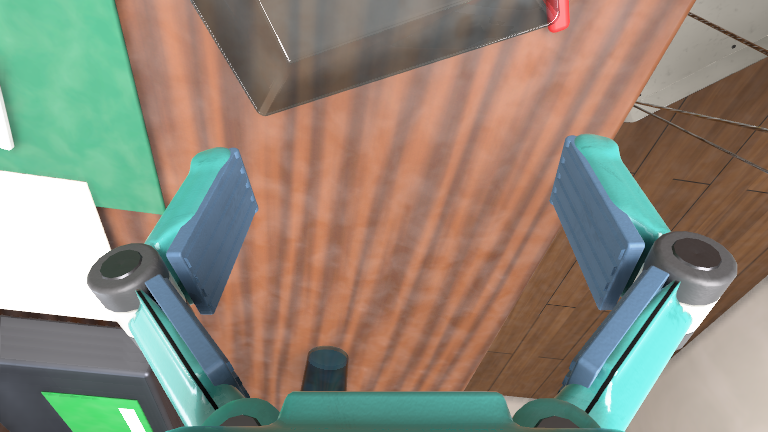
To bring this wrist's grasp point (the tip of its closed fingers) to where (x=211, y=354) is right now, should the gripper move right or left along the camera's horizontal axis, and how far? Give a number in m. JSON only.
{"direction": "left", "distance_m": 0.036}

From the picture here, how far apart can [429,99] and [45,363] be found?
2.697 ft

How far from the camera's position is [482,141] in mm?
563

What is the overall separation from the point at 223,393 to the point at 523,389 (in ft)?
9.139

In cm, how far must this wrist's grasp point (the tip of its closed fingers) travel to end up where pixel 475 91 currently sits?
41.7

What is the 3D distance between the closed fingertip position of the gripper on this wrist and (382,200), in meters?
0.498

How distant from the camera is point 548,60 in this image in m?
0.489

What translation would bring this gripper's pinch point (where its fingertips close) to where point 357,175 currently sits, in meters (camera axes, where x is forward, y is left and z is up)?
(0.469, 0.042, 0.043)

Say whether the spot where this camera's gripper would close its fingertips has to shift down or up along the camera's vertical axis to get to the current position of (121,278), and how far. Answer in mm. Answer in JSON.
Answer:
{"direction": "down", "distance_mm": 27}

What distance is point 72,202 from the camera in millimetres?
636

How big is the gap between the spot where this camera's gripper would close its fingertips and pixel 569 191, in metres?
0.050

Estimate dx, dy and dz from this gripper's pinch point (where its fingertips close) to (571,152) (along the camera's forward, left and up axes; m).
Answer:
(-0.015, -0.047, 0.004)

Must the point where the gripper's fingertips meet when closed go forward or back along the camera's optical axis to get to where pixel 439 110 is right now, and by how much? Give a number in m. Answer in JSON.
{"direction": "forward", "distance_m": 0.399}

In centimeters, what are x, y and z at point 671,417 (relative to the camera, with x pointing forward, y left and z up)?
(222.3, -147.5, -103.4)

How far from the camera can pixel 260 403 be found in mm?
71

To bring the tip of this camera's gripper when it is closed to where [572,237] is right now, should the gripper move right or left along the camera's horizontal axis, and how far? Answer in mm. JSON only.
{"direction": "right", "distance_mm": 48}

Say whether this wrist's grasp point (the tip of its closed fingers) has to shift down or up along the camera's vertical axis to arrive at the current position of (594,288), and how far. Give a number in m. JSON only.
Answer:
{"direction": "down", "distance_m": 0.031}

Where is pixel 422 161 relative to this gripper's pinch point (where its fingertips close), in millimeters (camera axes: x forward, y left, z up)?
(450, -47, 60)

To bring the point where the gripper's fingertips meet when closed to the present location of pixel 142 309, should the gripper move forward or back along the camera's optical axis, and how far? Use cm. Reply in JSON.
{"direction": "back", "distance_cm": 4.3}

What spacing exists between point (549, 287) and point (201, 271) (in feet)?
6.520
